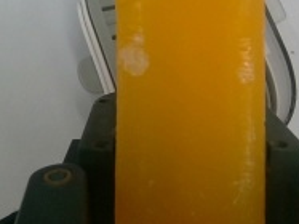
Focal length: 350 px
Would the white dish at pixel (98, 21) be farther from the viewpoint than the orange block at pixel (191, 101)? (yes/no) Yes
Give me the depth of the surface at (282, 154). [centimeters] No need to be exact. 8 centimeters
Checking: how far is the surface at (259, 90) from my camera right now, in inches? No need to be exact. 3 inches
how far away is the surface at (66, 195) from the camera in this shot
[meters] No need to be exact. 0.07 meters
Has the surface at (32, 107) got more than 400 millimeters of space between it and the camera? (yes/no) No
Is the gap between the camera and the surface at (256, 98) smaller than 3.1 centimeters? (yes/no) No
